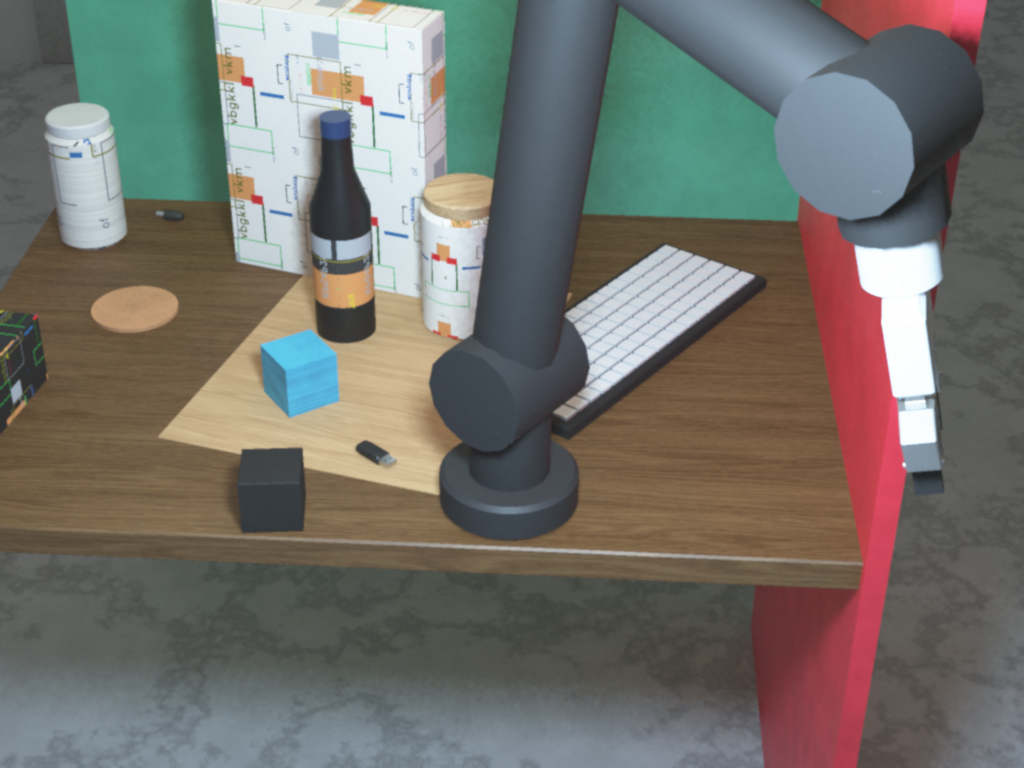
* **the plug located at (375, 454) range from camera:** 4.8 feet
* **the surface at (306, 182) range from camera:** 5.6 feet
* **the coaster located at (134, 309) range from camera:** 5.5 feet
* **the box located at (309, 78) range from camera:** 5.4 feet
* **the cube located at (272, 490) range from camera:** 4.5 feet
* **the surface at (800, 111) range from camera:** 3.2 feet
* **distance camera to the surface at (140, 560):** 7.6 feet
